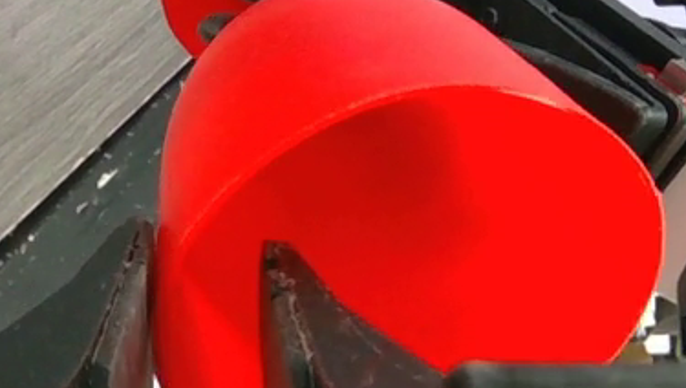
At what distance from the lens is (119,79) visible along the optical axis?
412 millimetres

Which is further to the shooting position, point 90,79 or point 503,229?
point 90,79

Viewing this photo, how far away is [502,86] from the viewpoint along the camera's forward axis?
4.69 inches

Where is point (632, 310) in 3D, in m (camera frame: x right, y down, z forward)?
(0.051, 0.020, 0.151)

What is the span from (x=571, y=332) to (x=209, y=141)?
8.0 centimetres

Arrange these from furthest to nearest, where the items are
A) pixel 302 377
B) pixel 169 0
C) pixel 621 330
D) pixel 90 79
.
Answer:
pixel 90 79 → pixel 169 0 → pixel 621 330 → pixel 302 377

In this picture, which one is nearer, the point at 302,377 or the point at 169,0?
the point at 302,377

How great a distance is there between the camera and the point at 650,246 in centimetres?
14.5

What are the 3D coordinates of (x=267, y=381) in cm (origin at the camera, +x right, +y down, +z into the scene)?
(-1.2, 3.0, 12.8)

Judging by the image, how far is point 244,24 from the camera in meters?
0.146

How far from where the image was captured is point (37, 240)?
0.342m

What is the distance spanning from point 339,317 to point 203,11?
6.80 inches

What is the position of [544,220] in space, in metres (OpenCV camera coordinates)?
(0.038, 0.005, 0.161)

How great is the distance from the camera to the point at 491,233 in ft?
0.555

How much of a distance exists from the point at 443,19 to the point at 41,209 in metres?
0.264

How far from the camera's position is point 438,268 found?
6.90 inches

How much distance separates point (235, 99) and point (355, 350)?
5.2 centimetres

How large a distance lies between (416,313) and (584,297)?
3.5 centimetres

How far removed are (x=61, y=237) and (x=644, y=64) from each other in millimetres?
255

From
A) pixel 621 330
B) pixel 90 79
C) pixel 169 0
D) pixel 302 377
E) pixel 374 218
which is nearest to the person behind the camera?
pixel 302 377

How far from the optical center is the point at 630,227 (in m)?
0.146

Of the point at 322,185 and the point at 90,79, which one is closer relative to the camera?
the point at 322,185

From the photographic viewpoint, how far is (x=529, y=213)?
0.533ft
